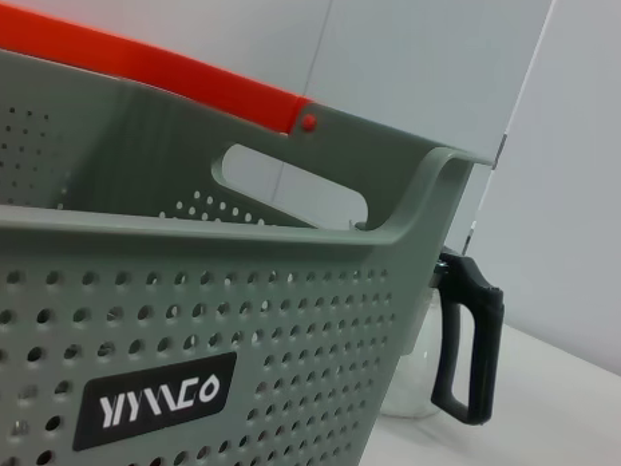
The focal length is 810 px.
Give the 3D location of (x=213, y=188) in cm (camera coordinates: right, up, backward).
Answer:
(-5.7, 2.6, -47.9)

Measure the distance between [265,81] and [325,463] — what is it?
33.8cm

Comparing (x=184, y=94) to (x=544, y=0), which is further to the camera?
(x=544, y=0)

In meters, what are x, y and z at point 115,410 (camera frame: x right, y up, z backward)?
(-0.055, -0.050, -0.228)

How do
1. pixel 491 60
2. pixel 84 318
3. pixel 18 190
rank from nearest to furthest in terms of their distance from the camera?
pixel 84 318 → pixel 18 190 → pixel 491 60

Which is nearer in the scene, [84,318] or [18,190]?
[84,318]

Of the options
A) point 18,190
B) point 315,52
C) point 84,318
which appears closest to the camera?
point 84,318

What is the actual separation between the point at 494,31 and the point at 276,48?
1.073ft

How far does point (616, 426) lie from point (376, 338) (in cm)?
45.2

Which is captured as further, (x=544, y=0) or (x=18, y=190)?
(x=544, y=0)

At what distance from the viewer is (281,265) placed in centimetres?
26.3

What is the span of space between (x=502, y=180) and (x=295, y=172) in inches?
13.94

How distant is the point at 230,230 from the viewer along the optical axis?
0.230m

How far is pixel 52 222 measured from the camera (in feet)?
0.604

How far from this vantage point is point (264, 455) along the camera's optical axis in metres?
0.298

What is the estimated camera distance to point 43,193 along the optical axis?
0.474m

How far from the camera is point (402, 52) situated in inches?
28.56

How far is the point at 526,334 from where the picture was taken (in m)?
0.945

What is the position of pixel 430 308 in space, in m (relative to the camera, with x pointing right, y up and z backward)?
(0.086, -0.055, -0.588)

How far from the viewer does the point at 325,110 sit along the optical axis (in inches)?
17.15

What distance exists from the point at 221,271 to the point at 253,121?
0.235 metres

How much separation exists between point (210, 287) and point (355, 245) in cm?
7.1

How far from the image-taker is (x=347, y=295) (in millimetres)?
304
